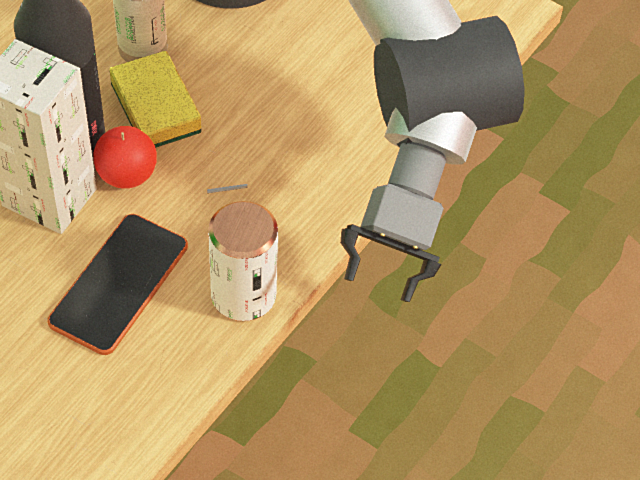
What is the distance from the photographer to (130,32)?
1679 millimetres

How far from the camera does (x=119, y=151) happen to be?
5.187 ft

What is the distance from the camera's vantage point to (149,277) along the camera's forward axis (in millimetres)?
1556

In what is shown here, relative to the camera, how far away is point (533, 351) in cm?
239.9

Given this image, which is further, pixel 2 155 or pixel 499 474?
pixel 499 474

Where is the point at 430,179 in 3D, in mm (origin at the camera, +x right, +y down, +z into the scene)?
(104, -57, 1444)

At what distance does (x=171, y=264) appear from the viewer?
5.136 feet

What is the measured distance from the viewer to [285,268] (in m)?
1.578

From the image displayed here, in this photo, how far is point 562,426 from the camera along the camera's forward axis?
2.327m

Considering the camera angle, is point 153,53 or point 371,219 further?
point 153,53

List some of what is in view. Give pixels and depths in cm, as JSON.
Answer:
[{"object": "can", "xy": [243, 260], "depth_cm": 144.5}, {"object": "phone", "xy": [117, 284], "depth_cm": 154.9}]

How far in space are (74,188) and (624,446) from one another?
108.8cm

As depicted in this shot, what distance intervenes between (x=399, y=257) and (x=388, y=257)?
18 mm

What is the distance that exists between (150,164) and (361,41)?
312mm

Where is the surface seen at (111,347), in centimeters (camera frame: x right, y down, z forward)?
(-20.5, 10.6, 150.8)

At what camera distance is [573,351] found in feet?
7.880

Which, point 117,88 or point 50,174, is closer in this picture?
point 50,174

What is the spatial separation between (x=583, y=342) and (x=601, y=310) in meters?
0.069
